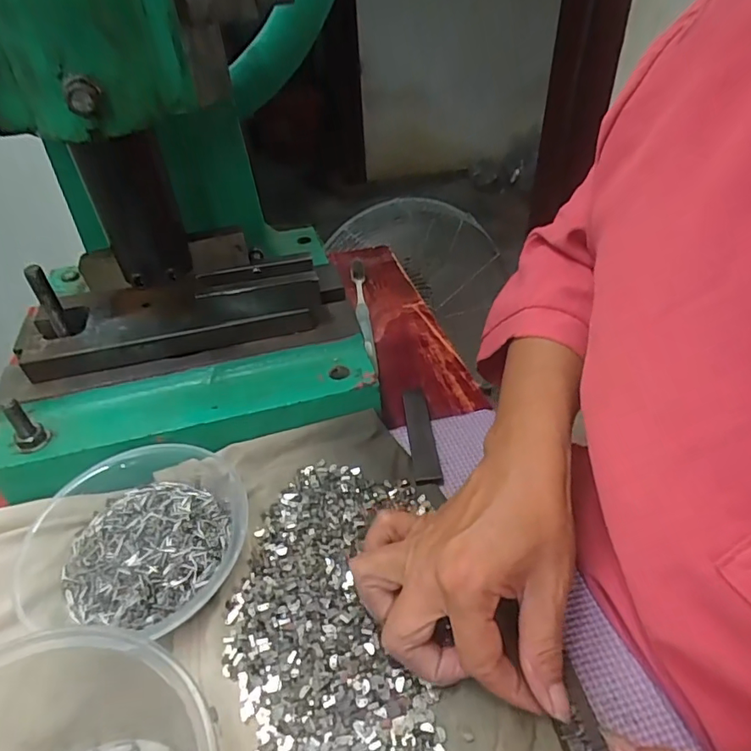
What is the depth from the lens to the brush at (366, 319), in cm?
52.2
